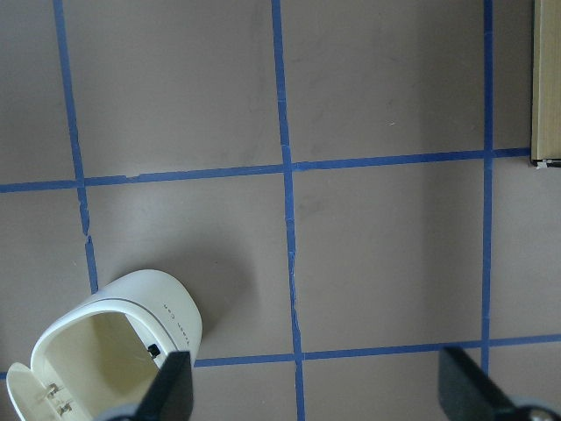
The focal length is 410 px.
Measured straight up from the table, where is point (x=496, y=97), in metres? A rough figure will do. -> 0.00 metres
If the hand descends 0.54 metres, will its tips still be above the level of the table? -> no
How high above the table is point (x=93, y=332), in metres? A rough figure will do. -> 0.03 metres
